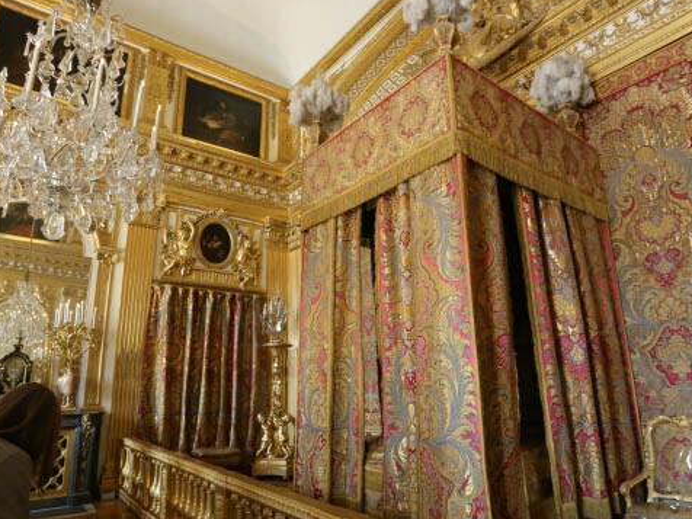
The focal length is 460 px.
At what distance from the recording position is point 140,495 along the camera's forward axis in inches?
176

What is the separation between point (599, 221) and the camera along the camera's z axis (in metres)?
3.51

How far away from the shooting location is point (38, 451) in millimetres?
1565

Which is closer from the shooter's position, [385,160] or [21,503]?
[21,503]

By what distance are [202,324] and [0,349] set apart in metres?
2.30

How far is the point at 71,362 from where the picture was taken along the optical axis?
17.8 feet

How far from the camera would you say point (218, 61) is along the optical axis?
7.83 m

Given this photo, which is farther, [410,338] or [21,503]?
[410,338]

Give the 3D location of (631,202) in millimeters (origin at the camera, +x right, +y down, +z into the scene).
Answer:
(2236, -443, 3475)

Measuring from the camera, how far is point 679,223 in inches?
127

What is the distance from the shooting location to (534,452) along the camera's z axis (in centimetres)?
276

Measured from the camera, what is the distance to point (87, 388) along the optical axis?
18.6 feet

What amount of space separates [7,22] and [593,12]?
6957 millimetres

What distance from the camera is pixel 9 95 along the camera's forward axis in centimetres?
588

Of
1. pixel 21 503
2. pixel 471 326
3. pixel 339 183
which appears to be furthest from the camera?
pixel 339 183

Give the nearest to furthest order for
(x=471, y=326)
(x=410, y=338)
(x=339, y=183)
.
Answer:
1. (x=471, y=326)
2. (x=410, y=338)
3. (x=339, y=183)

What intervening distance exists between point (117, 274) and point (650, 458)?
622 cm

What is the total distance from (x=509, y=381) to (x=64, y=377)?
5125mm

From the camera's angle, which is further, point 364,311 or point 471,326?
point 364,311

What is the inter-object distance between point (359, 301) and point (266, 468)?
293 centimetres

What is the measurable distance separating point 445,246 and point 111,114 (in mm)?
3046

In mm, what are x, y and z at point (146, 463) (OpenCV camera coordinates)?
(-1924, 1969, 4440)

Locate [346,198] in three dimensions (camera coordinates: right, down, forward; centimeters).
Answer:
(1, -42, 318)
